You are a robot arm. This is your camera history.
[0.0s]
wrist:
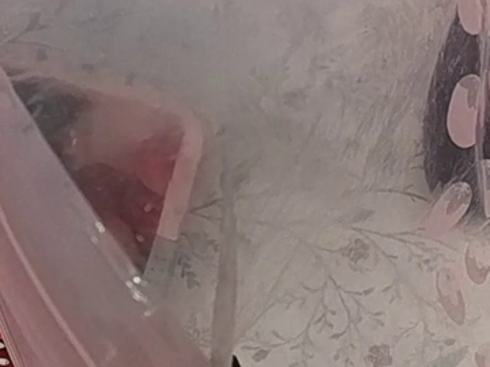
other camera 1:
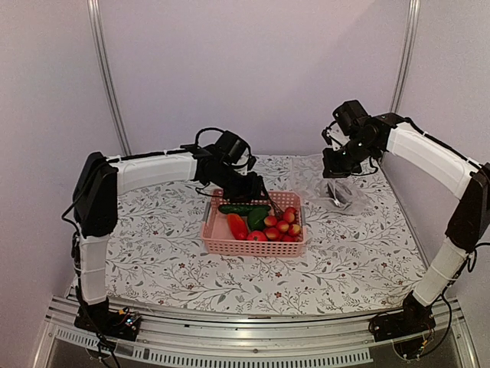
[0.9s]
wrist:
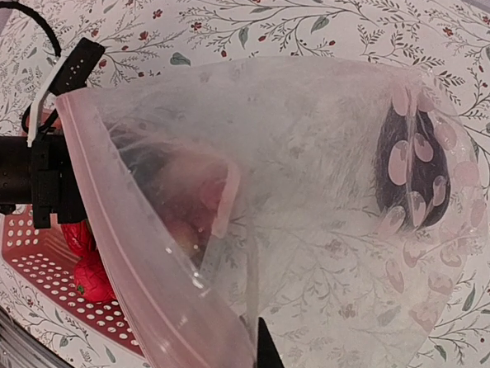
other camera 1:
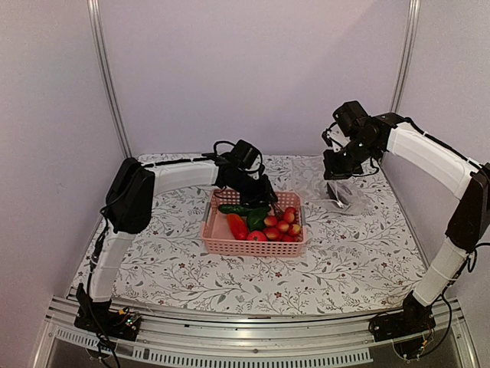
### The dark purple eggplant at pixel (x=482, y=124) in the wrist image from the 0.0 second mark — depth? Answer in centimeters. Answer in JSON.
{"estimate_cm": 28.1}

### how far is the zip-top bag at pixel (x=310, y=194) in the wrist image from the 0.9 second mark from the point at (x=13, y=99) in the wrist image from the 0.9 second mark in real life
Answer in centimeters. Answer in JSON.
{"estimate_cm": 55.2}

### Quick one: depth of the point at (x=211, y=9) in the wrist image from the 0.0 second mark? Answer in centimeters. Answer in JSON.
{"estimate_cm": 30.2}

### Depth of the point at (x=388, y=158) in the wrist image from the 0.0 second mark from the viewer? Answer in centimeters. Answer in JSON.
{"estimate_cm": 29.0}

